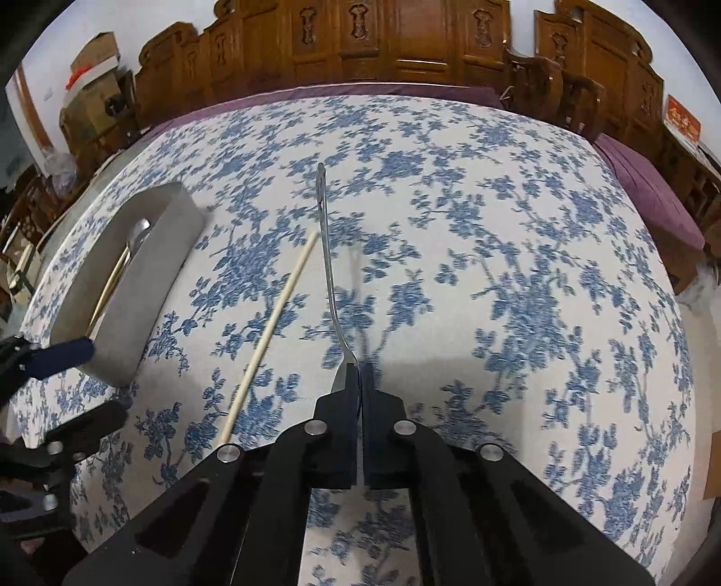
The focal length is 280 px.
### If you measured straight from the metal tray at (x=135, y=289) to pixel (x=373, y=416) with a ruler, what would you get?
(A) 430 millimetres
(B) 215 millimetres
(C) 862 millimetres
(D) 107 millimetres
(B) 215 millimetres

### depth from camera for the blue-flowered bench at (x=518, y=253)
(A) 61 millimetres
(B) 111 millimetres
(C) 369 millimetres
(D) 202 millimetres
(D) 202 millimetres

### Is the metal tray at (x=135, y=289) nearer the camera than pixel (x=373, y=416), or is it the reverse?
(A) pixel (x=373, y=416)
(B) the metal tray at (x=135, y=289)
(A) pixel (x=373, y=416)

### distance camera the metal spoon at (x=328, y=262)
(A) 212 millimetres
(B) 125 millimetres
(A) 212 millimetres

